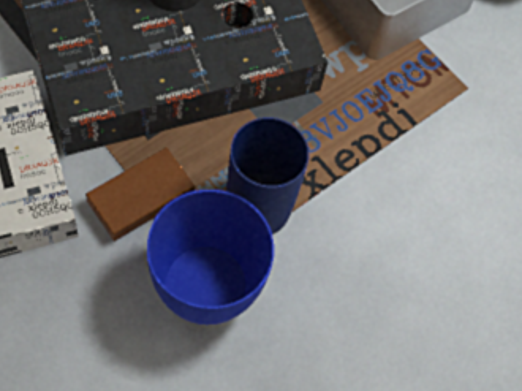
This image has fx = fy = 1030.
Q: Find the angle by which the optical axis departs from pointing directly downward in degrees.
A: 26 deg
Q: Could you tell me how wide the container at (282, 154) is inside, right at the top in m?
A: 0.052 meters
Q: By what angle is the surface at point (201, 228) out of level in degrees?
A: 74 deg
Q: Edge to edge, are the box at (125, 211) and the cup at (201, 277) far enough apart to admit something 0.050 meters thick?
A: nope
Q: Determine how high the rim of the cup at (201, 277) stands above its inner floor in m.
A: 0.070 meters
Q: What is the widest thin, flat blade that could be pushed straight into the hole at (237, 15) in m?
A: 0.025 meters
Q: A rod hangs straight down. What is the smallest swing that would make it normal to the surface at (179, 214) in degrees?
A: 85 deg
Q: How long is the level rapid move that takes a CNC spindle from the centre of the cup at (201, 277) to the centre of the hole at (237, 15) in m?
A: 0.210 meters
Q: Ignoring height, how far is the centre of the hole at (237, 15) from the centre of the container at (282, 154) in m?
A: 0.146 meters
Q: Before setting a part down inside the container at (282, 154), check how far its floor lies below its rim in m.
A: 0.082 meters
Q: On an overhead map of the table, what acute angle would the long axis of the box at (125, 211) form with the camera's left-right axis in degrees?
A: 35 deg
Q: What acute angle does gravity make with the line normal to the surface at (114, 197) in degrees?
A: 0 deg
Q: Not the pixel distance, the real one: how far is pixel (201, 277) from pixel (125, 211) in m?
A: 0.074 meters
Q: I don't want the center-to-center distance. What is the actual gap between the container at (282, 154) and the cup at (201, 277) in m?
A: 0.005 meters
